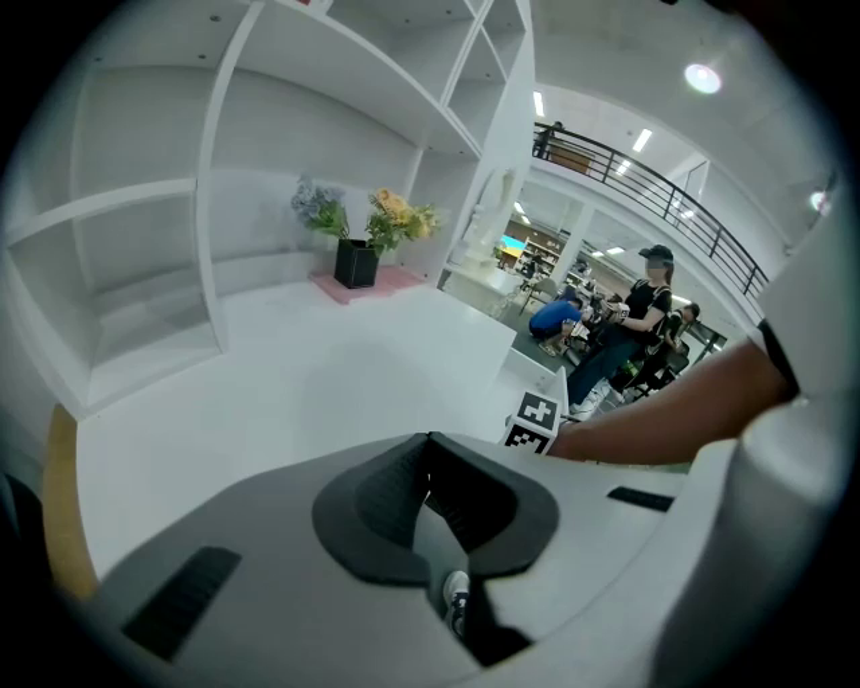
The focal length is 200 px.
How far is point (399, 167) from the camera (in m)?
0.607
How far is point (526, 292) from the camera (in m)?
3.741
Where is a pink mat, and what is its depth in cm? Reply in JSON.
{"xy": [384, 284], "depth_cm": 65.6}
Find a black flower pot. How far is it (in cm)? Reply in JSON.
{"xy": [355, 261], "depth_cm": 49.9}
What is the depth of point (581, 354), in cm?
291.2
